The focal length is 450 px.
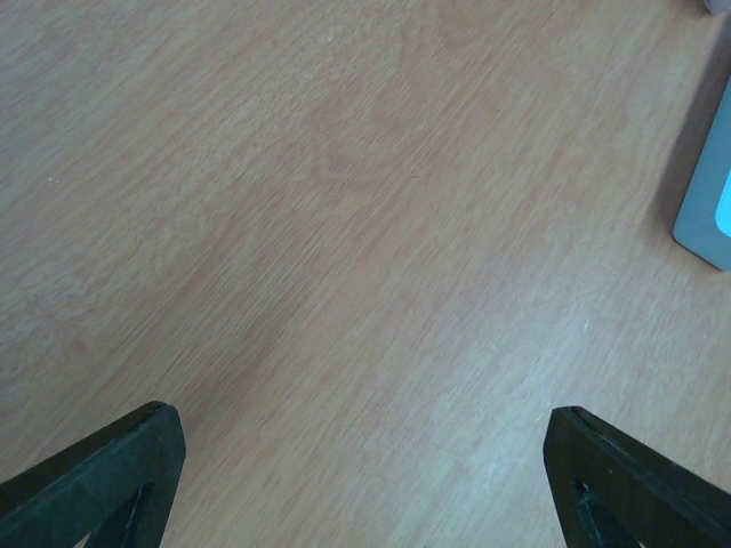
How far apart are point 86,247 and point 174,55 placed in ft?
0.321

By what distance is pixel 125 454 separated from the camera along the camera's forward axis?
7.8cm

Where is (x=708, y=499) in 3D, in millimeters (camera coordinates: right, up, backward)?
(46, -30, -59)

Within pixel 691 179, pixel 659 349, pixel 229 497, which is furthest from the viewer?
pixel 691 179

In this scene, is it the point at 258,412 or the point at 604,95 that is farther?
the point at 604,95

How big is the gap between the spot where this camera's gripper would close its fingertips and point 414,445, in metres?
0.109

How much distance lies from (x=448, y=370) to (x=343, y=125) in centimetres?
12.7

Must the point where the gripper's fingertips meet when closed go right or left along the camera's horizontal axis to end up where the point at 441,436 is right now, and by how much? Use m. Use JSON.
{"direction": "right", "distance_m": 0.034}

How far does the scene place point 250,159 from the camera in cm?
20.5

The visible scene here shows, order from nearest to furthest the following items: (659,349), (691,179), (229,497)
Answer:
(229,497)
(659,349)
(691,179)

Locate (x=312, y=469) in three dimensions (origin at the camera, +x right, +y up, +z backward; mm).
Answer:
(-20, -82, -184)

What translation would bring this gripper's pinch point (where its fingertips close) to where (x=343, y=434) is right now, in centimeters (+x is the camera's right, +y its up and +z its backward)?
(-0.9, -3.6, -9.4)

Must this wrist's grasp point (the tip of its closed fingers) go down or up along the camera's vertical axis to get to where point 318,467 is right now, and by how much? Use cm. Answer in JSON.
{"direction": "down", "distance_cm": 4.8}

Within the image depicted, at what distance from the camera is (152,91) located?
0.202 m

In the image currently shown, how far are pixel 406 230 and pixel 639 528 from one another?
157mm

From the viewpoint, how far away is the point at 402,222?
0.700 feet

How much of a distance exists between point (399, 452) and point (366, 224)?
0.103m

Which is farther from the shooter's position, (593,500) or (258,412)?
(258,412)

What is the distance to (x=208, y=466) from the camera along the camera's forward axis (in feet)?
0.580

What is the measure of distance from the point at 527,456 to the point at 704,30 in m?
0.282

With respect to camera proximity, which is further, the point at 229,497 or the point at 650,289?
the point at 650,289

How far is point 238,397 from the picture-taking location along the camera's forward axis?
184 millimetres

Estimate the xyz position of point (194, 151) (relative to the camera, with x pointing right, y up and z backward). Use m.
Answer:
(-0.075, 0.054, -0.201)

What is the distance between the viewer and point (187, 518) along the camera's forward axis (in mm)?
172

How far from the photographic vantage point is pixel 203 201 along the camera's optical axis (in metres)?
0.197

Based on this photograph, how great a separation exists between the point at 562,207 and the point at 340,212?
0.117 metres

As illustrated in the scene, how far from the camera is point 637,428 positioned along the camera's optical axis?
21.6 cm
